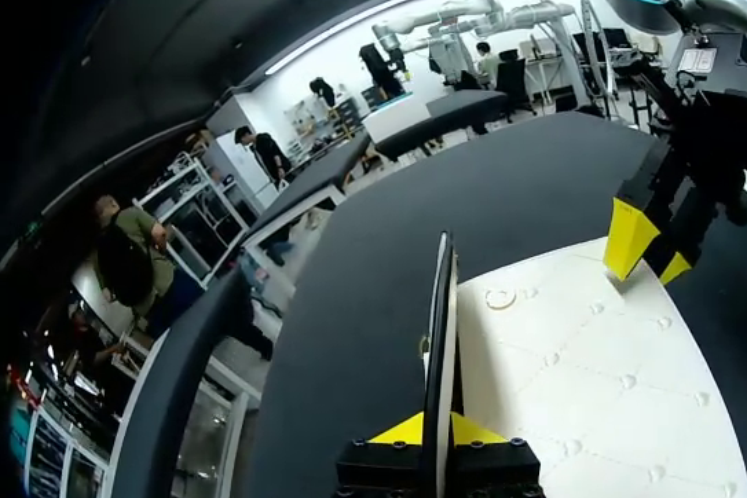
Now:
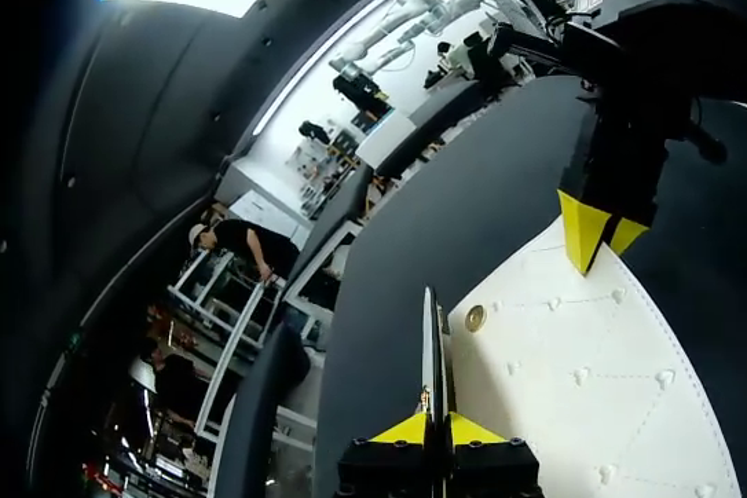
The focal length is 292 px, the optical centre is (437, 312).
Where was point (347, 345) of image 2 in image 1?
[308, 305]
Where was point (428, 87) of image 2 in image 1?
[450, 84]
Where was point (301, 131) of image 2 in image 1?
[311, 86]
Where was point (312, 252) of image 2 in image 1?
[286, 206]
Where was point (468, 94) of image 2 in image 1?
[490, 102]
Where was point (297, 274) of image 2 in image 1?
[264, 224]
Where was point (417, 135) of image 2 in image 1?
[429, 124]
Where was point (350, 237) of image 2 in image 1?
[328, 202]
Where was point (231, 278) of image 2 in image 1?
[195, 210]
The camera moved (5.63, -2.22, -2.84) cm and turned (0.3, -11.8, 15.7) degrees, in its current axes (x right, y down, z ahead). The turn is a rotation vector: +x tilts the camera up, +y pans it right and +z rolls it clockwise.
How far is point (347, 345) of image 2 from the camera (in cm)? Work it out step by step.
Same point in image 1: (308, 305)
Lens distortion: too large to triangulate
Estimated depth ≈ 45.9 cm
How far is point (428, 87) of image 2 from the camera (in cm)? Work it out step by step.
Same point in image 1: (450, 84)
Lens distortion: too large to triangulate
Estimated depth ≈ 406.8 cm
